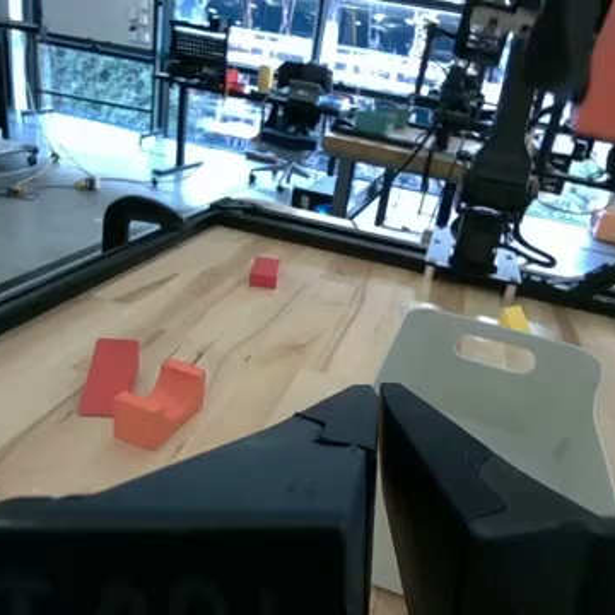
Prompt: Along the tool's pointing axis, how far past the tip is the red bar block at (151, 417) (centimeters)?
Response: 19.7 cm more.

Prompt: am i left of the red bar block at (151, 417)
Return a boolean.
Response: False

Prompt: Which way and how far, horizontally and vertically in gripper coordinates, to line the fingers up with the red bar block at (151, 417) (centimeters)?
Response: The gripper should go 11.7 cm to the left and 11.9 cm down.

